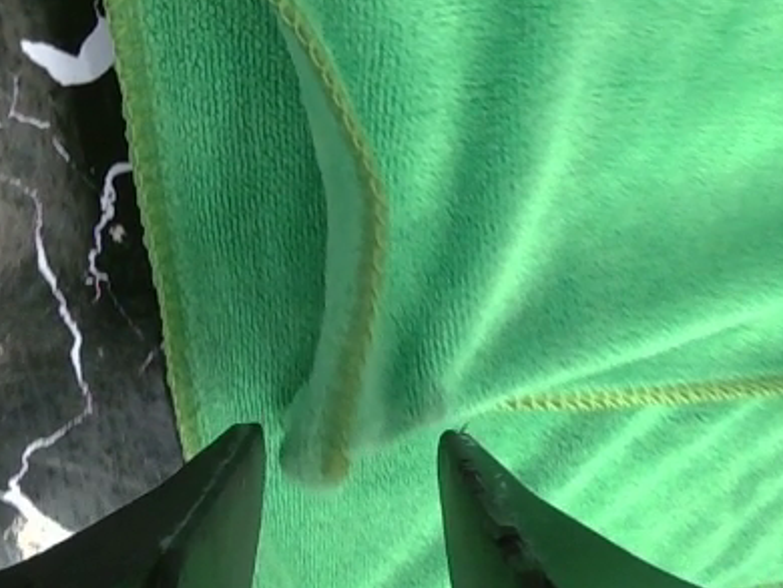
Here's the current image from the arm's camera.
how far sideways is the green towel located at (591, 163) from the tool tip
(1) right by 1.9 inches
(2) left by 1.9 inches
(1) right by 1.9 inches

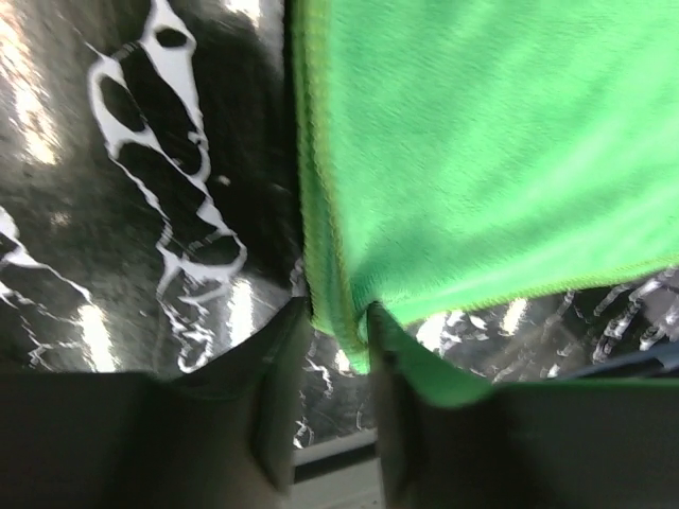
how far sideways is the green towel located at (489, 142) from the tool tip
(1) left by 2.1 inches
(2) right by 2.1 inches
(2) right by 2.1 inches

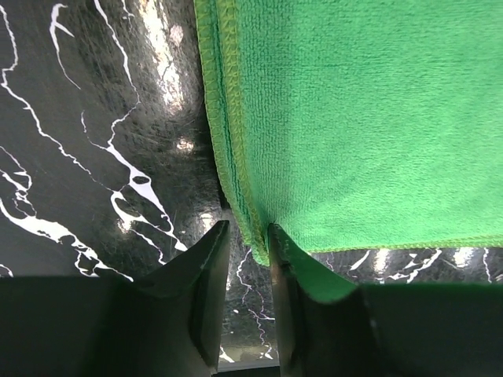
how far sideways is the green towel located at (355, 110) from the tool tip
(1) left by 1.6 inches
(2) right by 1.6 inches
(2) right by 1.6 inches

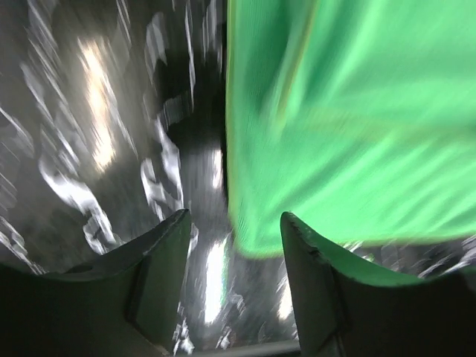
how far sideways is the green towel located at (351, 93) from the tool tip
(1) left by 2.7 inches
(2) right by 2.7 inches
(2) right by 2.7 inches

